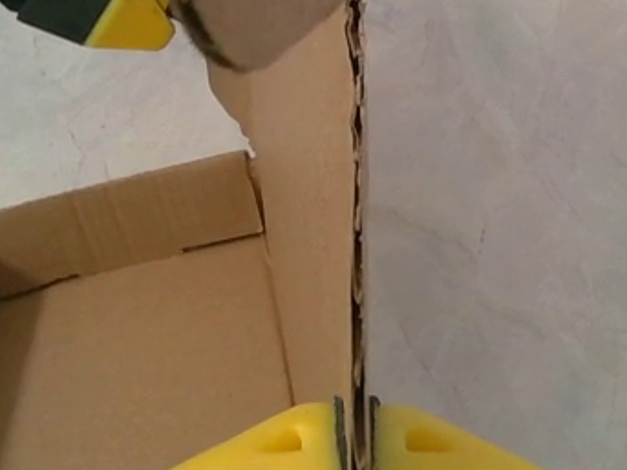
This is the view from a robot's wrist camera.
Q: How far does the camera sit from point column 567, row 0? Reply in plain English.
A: Roughly 0.524 m.
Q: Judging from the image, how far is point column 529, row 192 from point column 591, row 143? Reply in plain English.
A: Straight line: 0.059 m.
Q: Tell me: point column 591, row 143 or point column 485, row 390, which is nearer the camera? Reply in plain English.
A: It looks like point column 485, row 390 is nearer.
